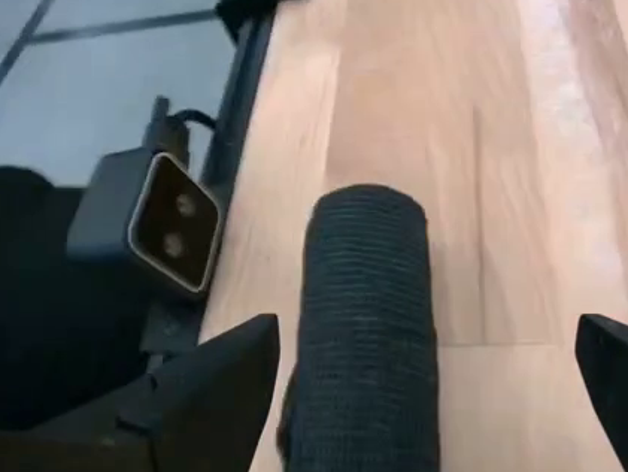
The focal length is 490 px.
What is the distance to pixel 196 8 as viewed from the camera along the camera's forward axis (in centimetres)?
169.6

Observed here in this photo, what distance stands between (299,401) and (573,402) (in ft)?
0.288

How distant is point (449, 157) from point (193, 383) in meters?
0.161

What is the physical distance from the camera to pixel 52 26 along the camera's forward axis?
190.4cm

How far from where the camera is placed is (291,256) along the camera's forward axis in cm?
20.4

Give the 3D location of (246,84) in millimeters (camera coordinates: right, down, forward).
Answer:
(-35, -81, 267)

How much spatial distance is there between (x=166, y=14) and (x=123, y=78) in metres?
0.309

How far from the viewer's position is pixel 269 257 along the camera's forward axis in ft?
0.678

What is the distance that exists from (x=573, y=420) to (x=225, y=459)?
0.381ft

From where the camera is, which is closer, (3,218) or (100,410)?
(100,410)

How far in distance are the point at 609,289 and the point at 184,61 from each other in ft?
5.170

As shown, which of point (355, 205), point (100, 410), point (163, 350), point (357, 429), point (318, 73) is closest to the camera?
point (100, 410)

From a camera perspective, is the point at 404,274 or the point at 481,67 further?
the point at 481,67

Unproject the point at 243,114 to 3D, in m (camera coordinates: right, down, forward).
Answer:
(-0.035, -0.062, 0.256)

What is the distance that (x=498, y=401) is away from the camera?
151mm

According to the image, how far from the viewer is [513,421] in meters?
0.147

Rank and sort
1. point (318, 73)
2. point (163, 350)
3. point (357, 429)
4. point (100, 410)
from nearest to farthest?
1. point (100, 410)
2. point (357, 429)
3. point (163, 350)
4. point (318, 73)

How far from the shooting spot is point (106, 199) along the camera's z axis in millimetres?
175

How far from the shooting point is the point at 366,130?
0.739 feet

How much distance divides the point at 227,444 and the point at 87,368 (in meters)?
0.165

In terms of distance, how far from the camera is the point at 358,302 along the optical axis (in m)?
0.151

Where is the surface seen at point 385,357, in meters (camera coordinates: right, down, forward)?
(0.022, 0.037, 0.145)
